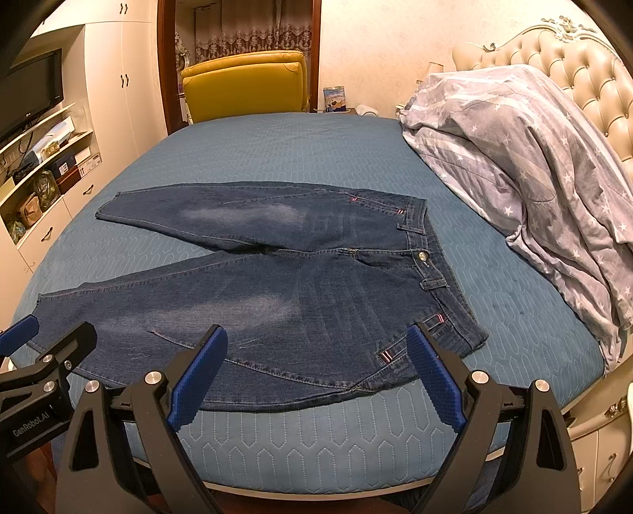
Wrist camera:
Quick one: the starred duvet @ 514,158 nearer the lens than the jeans @ 277,293? True or false?
False

Report the depth value at the blue bed @ 317,427. [inches]
9.2

The surface at 213,266 closer than the surface at 229,120? True or false?
True

